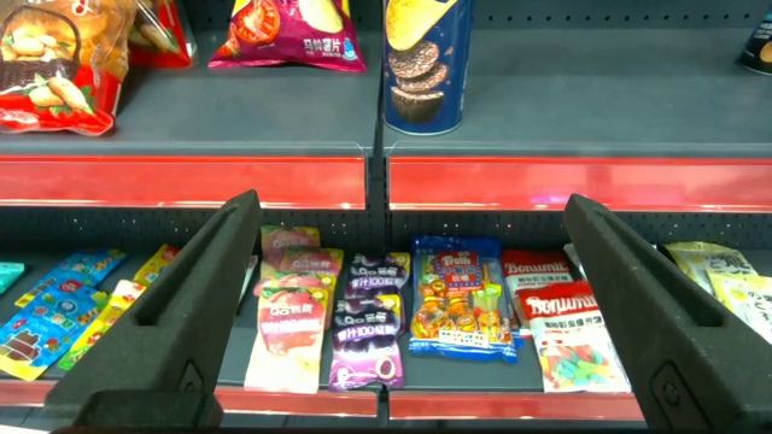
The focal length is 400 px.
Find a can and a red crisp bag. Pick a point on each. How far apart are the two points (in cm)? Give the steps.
Can: pixel (427, 24), depth ≈ 26.3 cm
Red crisp bag: pixel (282, 30), depth ≈ 39.5 cm
Offset across the image ≈ 14.6 cm
Depth offset = 39.5 − 26.3 = 13.2 cm
Total distance = √(offset across the image² + depth offset²) = √(14.6² + 13.2²) = 19.7 cm
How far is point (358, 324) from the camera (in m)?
0.631
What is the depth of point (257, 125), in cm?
33.3
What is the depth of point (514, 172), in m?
0.297
